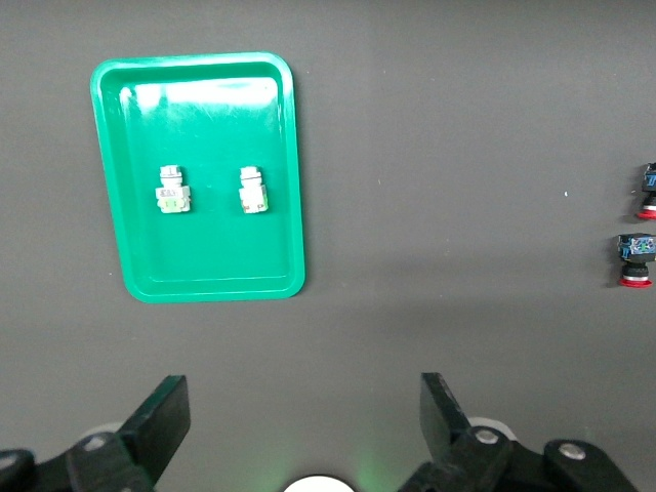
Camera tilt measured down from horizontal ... 77°
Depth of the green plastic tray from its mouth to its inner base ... 29 millimetres
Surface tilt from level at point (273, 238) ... 1°
